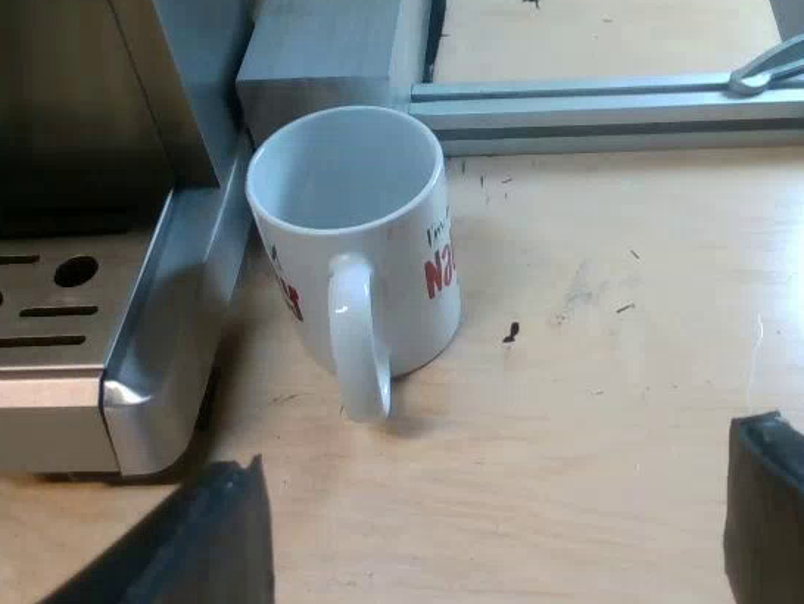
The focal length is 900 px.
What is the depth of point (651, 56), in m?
0.57
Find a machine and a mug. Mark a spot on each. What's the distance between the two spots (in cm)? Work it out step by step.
Machine: at (146, 361), depth ≈ 36.2 cm
Mug: at (407, 280), depth ≈ 37.2 cm
Gap in the image plane ≈ 10.8 cm
Depth gap = 37.2 − 36.2 = 1.0 cm
Distance = √(gap in the image plane² + depth gap²) = √(10.8² + 1.0²) = 10.8 cm
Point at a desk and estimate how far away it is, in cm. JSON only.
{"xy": [635, 374], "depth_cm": 40.5}
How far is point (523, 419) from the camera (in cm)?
39.4
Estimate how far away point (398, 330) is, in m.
0.39
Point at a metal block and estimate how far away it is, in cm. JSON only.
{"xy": [324, 22], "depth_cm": 47.0}
